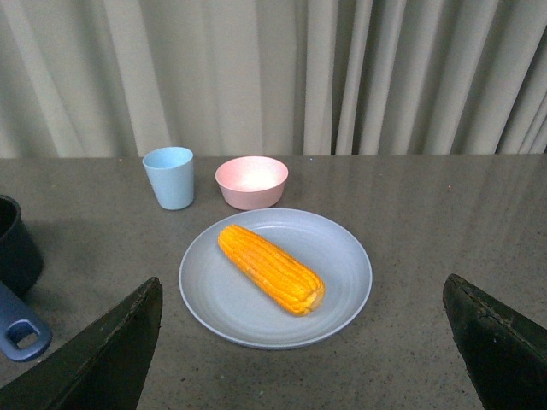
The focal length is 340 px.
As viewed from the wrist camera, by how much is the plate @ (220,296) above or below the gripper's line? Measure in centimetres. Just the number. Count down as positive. 20.9
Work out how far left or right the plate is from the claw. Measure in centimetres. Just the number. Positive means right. -6.9
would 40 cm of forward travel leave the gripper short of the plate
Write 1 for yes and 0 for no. 0
